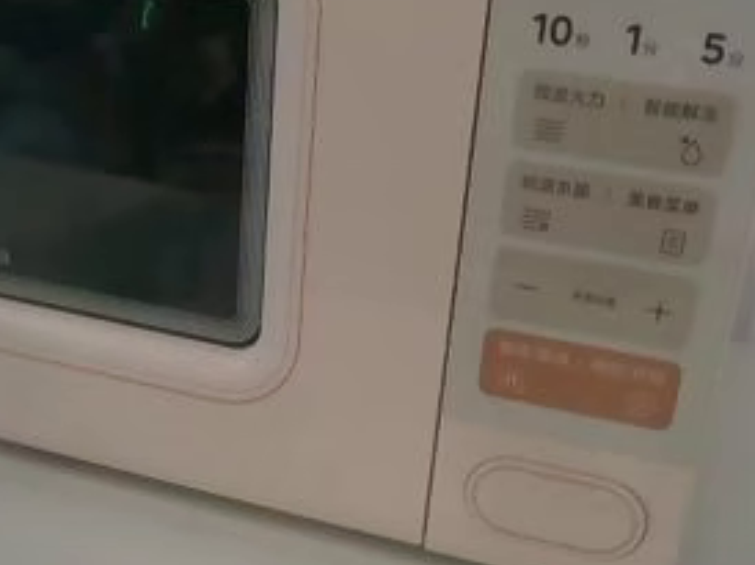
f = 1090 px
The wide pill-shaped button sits 34.8 cm from the camera.
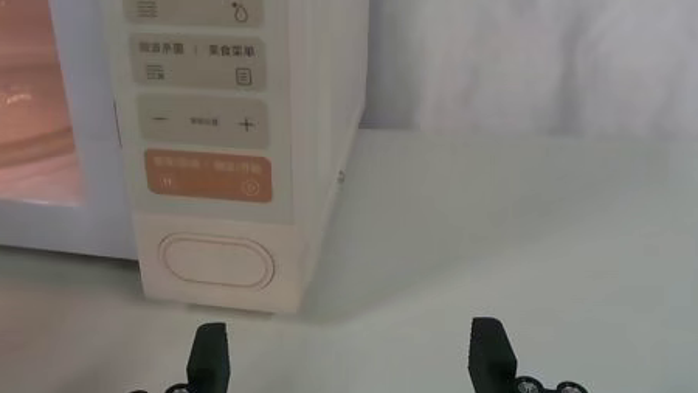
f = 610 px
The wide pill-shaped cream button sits 29.4 cm from the camera.
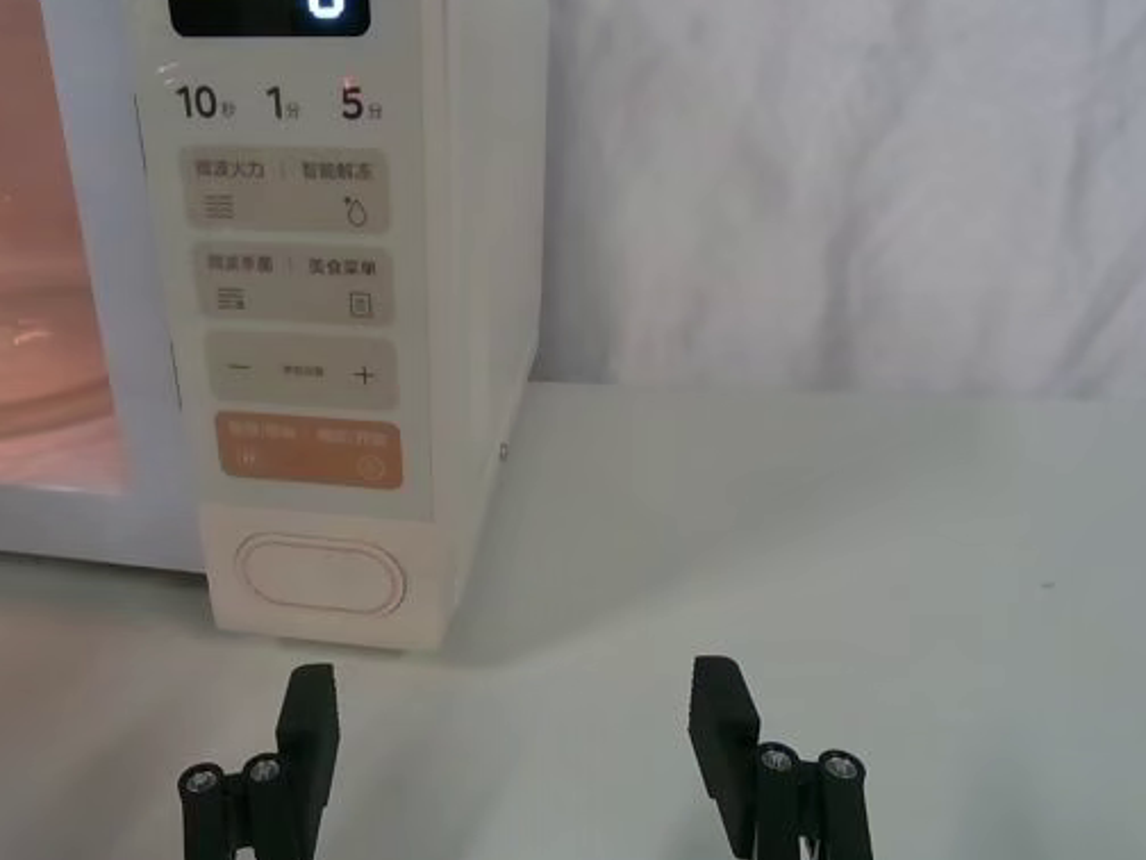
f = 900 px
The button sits 29.5 cm from the camera.
